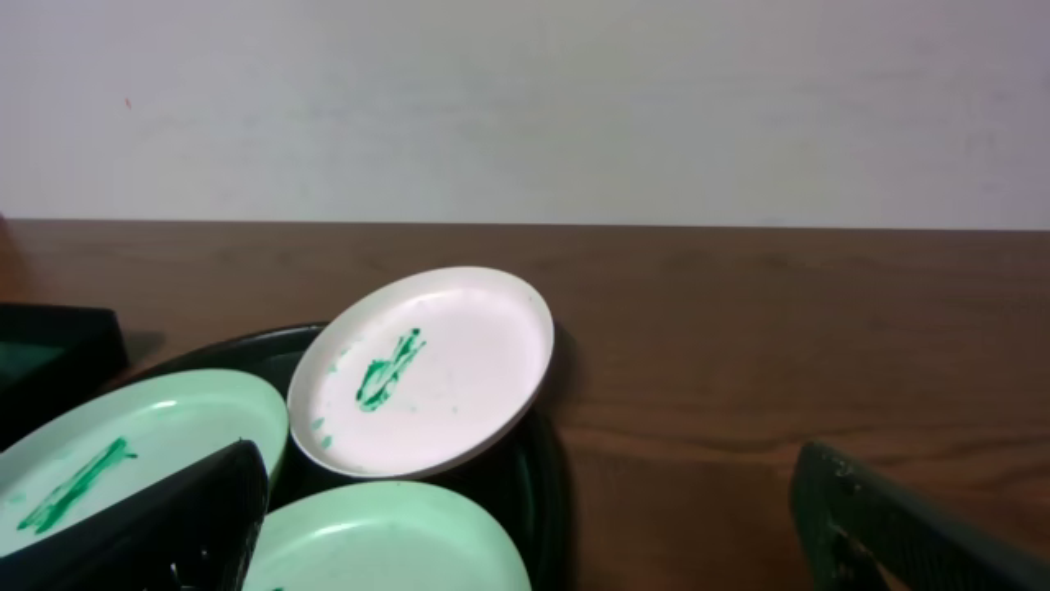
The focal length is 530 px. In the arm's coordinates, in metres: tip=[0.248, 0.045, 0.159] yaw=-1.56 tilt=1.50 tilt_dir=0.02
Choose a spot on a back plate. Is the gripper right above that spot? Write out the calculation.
Back plate: at (430, 368)
Spot straight below the gripper: below the image
Offset right in the image ≈ -0.078 m
Offset up in the image ≈ 0.224 m
Image right, in the arm's axes = (cos(yaw), sin(yaw)) = (cos(-1.56), sin(-1.56)) = (0.011, -1.000)
Image up, in the arm's axes = (-sin(yaw), cos(yaw)) = (1.000, 0.011)
Move = offset right × image right + offset up × image up = -0.078 × (0.011, -1.000) + 0.224 × (1.000, 0.011) = (0.223, 0.080) m
Goal = tip + move = (0.248, 0.045) + (0.223, 0.080) = (0.471, 0.125) m
Distance to move = √(0.223² + 0.080²) = 0.237 m
Lined up (within 0.02 m)? 0.237 ≥ 0.02, so no
